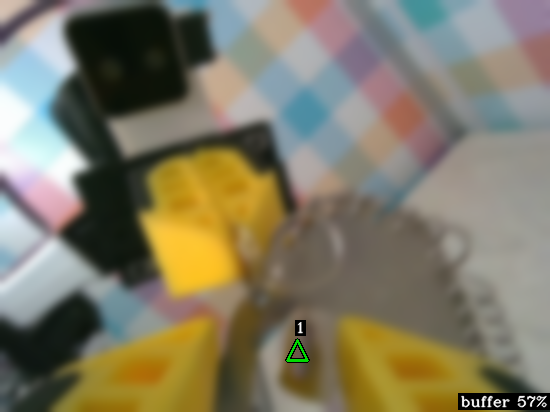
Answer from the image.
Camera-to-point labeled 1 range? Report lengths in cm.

About 9.5 centimeters.

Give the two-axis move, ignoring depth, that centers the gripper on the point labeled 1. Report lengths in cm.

0.6 centimeters right, 0.6 centimeters down.

